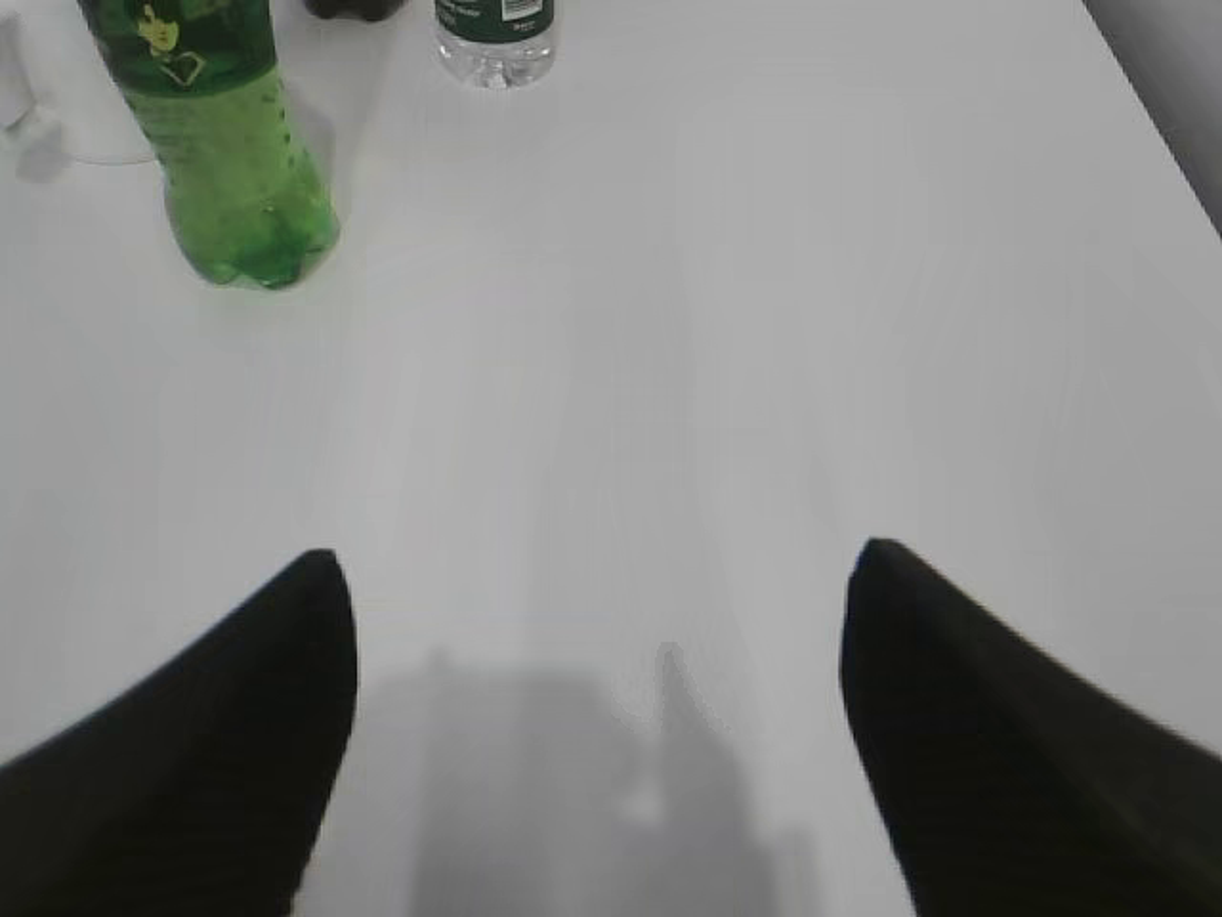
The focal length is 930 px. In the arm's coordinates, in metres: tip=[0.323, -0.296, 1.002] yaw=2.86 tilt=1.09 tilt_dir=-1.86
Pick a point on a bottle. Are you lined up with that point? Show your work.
Bottle: at (493, 42)
Going straight down, the gripper lands at: (591, 901)
Gap right in the picture: about -0.040 m
Gap up in the picture: about 0.327 m
Picture right, in the arm's axes = (cos(yaw), sin(yaw)) = (cos(2.86), sin(2.86)) = (-0.961, 0.278)
Picture up, in the arm's axes = (-sin(yaw), cos(yaw)) = (-0.278, -0.961)
Move = gap right * picture right + gap up * picture up = -0.040 * (-0.961, 0.278) + 0.327 * (-0.278, -0.961) = (-0.052, -0.325) m
Goal = tip + move = (0.323, -0.296) + (-0.052, -0.325) = (0.271, -0.621) m
Length of the move = sqrt((-0.052)^2 + (-0.325)^2) = 0.329 m
Lined up (within 0.02 m)? 0.329 >= 0.02, so no
